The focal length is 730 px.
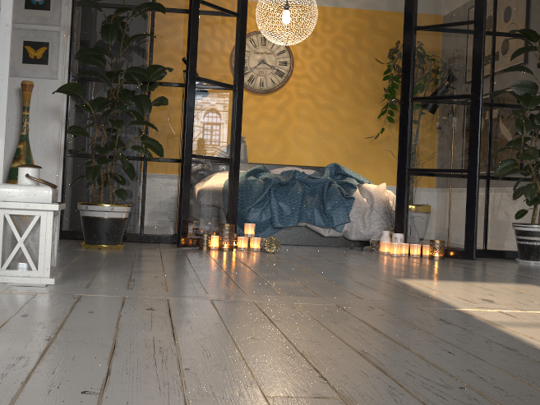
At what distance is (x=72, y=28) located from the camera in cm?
535

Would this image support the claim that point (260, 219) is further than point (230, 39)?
Yes

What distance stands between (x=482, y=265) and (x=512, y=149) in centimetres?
101

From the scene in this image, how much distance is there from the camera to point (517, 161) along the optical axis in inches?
234

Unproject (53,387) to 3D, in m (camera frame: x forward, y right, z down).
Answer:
(1.41, -0.42, 0.36)

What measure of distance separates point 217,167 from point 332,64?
350cm

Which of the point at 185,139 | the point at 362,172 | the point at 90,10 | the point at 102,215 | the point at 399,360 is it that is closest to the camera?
the point at 399,360

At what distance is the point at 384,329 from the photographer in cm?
232

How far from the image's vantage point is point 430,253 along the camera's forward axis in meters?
5.42

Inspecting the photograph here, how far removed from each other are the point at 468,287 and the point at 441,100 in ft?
7.60

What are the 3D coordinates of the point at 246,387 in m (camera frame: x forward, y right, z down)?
(1.50, -0.05, 0.38)

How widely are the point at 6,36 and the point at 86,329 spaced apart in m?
1.73

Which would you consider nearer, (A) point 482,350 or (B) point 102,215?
(A) point 482,350

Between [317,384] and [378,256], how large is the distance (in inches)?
153

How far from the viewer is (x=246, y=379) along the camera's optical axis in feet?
5.11

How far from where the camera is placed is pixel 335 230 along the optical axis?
6.08m

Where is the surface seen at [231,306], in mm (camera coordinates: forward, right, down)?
(2590, -138, 367)

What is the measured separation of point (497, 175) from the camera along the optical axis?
541 cm

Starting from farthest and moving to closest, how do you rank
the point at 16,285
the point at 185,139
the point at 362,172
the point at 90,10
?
the point at 362,172 → the point at 90,10 → the point at 185,139 → the point at 16,285

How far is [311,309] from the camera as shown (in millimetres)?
2648

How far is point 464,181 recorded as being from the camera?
18.0ft

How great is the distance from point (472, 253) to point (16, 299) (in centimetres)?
379

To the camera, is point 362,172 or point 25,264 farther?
point 362,172
